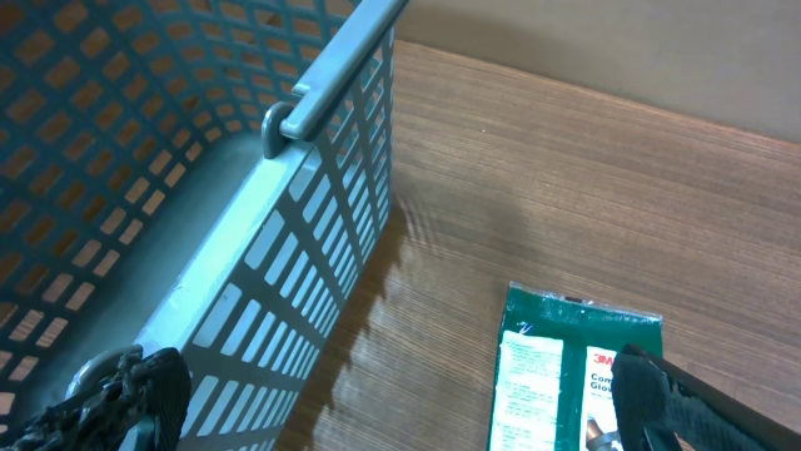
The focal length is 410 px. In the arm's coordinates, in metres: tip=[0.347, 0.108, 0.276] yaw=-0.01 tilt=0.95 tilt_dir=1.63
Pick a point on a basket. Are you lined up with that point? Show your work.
Basket: at (195, 207)
Going straight down, the gripper lands at: (432, 424)
Offset right in the picture ≈ -0.251 m
Offset up in the picture ≈ 0.210 m
Picture right, in the arm's axes = (cos(yaw), sin(yaw)) = (cos(-0.01), sin(-0.01)) = (1.000, -0.010)
Picture up, in the arm's axes = (-sin(yaw), cos(yaw)) = (0.010, 1.000)
Move = offset right * picture right + offset up * picture up = -0.251 * (1.000, -0.010) + 0.210 * (0.010, 1.000) = (-0.249, 0.213) m
Goal = tip + move = (0.347, 0.108) + (-0.249, 0.213) = (0.098, 0.321) m
Distance to move = sqrt((-0.249)^2 + 0.213^2) = 0.328 m
Lined up (within 0.02 m)? 0.328 >= 0.02, so no
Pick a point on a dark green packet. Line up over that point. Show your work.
Dark green packet: at (563, 336)
Going straight down, the gripper lands at: (432, 424)
Offset right in the picture ≈ 0.121 m
Offset up in the picture ≈ 0.071 m
Picture right, in the arm's axes = (cos(yaw), sin(yaw)) = (cos(-0.01), sin(-0.01)) = (1.000, -0.010)
Picture up, in the arm's axes = (-sin(yaw), cos(yaw)) = (0.010, 1.000)
Move = offset right * picture right + offset up * picture up = 0.121 * (1.000, -0.010) + 0.071 * (0.010, 1.000) = (0.122, 0.070) m
Goal = tip + move = (0.347, 0.108) + (0.122, 0.070) = (0.469, 0.178) m
Distance to move = sqrt(0.122^2 + 0.070^2) = 0.141 m
Lined up already (within 0.02 m)? 0.141 >= 0.02, so no
